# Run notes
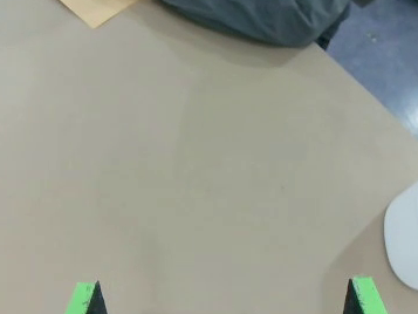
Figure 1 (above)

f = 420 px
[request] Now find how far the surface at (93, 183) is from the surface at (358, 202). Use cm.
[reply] 32.2 cm
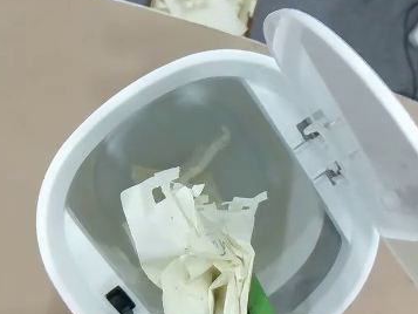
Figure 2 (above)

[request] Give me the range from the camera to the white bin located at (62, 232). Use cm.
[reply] 15.5 cm
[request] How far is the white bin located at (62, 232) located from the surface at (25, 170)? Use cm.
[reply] 13.9 cm
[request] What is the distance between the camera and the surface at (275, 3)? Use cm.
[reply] 116.4 cm
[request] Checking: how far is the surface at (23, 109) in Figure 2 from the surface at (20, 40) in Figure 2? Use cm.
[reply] 4.8 cm
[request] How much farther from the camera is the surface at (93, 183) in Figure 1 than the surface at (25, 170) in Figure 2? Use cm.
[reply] 21.1 cm
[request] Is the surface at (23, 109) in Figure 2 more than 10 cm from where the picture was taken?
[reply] yep
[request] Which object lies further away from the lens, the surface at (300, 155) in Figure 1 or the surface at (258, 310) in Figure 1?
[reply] the surface at (300, 155) in Figure 1
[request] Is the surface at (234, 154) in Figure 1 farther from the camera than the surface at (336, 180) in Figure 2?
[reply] yep
